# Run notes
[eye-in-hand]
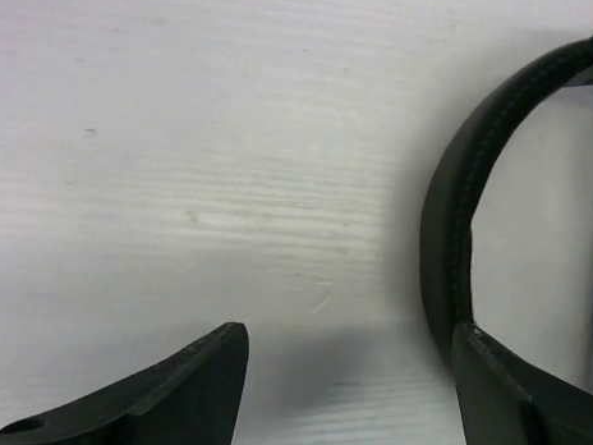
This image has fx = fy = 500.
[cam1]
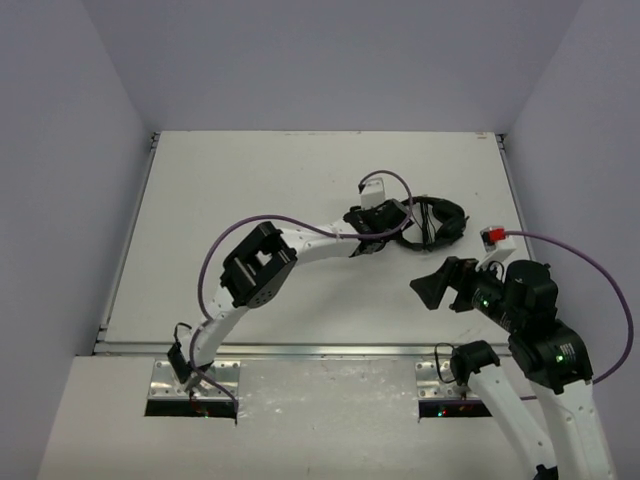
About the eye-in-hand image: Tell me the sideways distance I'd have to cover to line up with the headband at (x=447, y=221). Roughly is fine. 3 centimetres right
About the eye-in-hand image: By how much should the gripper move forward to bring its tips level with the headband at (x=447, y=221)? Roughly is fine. 4 centimetres
